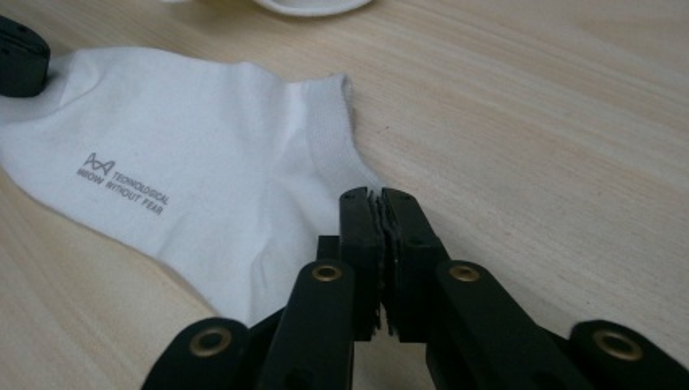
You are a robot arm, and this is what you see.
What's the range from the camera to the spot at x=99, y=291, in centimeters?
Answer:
12.1 cm
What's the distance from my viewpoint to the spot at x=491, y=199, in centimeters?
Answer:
11.4 cm
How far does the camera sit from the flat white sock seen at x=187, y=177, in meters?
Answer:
0.120 m
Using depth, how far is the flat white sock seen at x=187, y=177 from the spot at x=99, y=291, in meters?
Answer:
0.050 m
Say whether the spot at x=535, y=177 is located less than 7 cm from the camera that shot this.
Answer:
No
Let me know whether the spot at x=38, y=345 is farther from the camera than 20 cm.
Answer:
No
